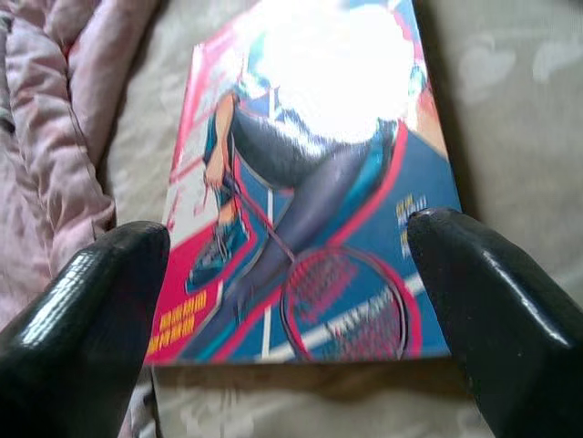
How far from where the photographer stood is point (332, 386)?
0.360 feet

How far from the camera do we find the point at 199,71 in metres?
0.220

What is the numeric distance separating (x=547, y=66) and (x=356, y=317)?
93 mm

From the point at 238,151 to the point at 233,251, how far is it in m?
0.048

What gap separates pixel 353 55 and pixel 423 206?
7.2 cm

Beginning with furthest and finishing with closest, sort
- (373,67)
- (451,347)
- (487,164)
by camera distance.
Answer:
(373,67)
(487,164)
(451,347)

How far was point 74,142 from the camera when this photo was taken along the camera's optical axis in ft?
0.814

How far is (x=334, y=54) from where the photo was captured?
144mm

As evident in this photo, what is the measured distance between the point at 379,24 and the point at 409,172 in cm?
6.6

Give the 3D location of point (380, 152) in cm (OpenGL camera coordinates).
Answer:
(2.9, 2.0, -11.5)

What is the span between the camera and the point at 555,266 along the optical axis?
0.086 meters

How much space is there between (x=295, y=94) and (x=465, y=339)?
0.374 ft

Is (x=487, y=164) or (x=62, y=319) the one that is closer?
(x=62, y=319)

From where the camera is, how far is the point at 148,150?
0.758 ft

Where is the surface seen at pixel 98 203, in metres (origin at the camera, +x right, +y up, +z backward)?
(-0.119, 0.008, -0.225)

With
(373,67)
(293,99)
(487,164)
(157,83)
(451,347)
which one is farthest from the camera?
(157,83)

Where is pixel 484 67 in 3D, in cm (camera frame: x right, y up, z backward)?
(6.4, 4.9, -11.6)

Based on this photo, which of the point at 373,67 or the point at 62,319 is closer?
the point at 62,319

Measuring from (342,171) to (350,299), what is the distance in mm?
43

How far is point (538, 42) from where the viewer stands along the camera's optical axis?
110 mm

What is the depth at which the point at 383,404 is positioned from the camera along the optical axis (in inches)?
3.95

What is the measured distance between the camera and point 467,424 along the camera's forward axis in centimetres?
8.8
